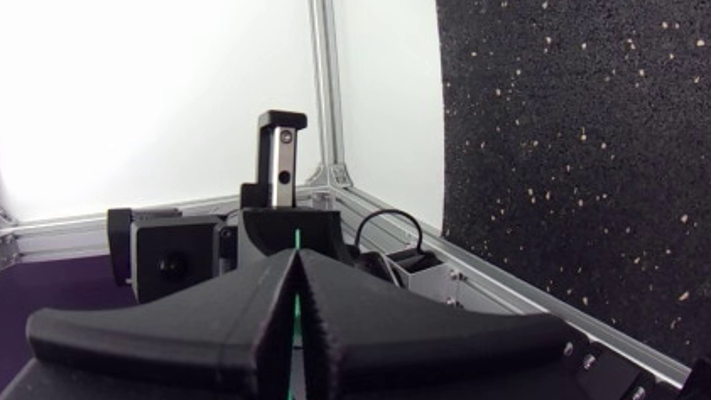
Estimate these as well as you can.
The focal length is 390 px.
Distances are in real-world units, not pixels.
The spot at (311, 61) and the spot at (4, 115) sit about 669 mm from each other.
The z-distance from the camera to the spot at (311, 61) is 764 mm.
The additional distance from the camera to the spot at (269, 56), beyond the spot at (566, 135), is 419 mm.
The camera sees the spot at (4, 115) at a depth of 509 mm.
In camera coordinates, the spot at (404, 34) has a depth of 521 mm.
